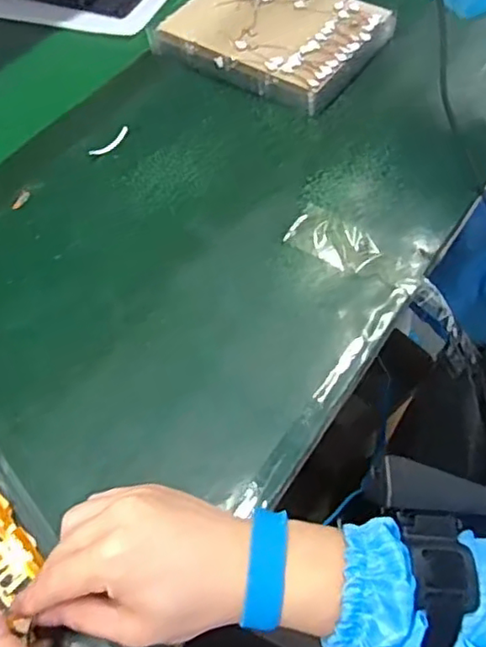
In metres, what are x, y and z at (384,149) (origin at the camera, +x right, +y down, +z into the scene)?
(0.132, -0.163, 0.570)

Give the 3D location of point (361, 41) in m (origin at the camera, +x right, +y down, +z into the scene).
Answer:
(0.120, -0.287, 0.617)

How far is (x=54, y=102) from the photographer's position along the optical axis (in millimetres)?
652

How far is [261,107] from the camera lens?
0.614 m

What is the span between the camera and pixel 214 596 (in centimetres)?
33.5

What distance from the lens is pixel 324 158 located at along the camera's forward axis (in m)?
0.568

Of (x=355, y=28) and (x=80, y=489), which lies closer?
(x=80, y=489)

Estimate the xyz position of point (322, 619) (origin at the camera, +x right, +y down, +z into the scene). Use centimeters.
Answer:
(4.2, 15.5, 33.3)

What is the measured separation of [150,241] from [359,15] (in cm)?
34.1

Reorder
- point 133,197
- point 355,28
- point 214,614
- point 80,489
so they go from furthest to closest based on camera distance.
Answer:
point 355,28 → point 133,197 → point 80,489 → point 214,614

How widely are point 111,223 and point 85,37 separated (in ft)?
1.000

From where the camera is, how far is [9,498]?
40.9 cm

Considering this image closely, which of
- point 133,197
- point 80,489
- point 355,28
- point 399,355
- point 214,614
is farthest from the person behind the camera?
point 399,355

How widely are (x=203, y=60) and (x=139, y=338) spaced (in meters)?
0.335

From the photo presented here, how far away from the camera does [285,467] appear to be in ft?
1.368

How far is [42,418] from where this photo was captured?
0.443m

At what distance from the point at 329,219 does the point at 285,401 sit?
6.57 inches

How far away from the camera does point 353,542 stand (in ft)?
1.151

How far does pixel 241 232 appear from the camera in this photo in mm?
522

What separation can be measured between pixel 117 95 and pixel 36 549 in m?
0.452

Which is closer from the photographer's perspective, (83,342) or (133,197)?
(83,342)

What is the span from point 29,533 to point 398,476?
9.08 inches

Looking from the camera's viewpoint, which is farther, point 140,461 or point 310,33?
point 310,33
